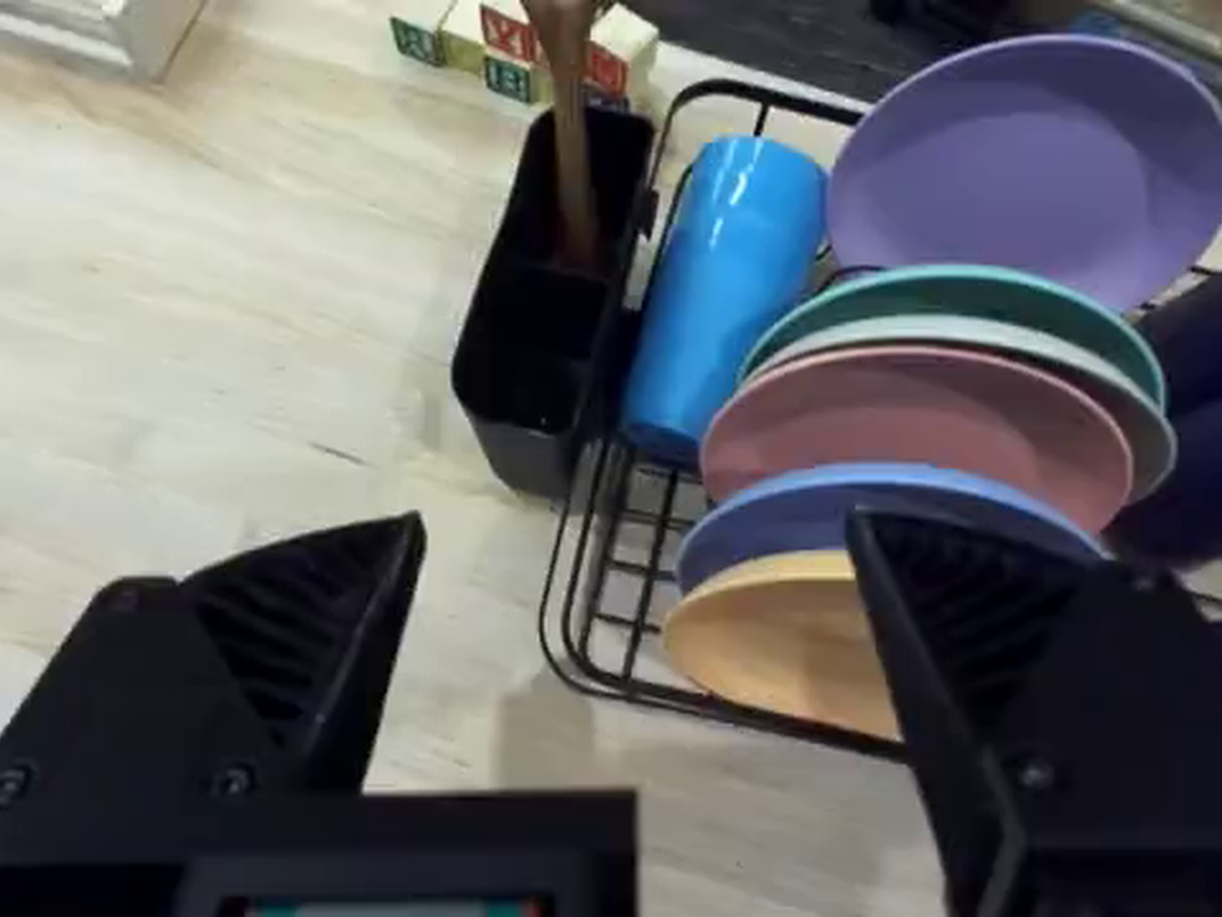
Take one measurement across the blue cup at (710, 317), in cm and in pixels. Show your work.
True span ≈ 15.9 cm
Edges: (655, 457), (779, 147)
Span in the image = √((779 - 655)² + (457 - 147)²) = 334 px
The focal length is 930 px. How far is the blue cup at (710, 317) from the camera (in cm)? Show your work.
Depth = focal length · true span / span in the image = 930 · 15.9 / 334 = 44.3 cm
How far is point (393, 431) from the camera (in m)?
0.486
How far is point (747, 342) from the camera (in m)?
0.431
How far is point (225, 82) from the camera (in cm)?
55.2
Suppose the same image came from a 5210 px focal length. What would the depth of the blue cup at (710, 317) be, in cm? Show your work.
Depth = focal length · true span / span in the image = 5210 · 15.9 / 334 = 248.0 cm
